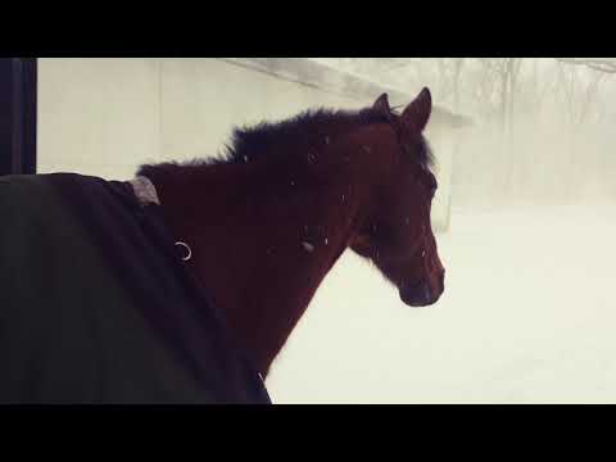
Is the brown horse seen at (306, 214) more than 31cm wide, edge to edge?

yes

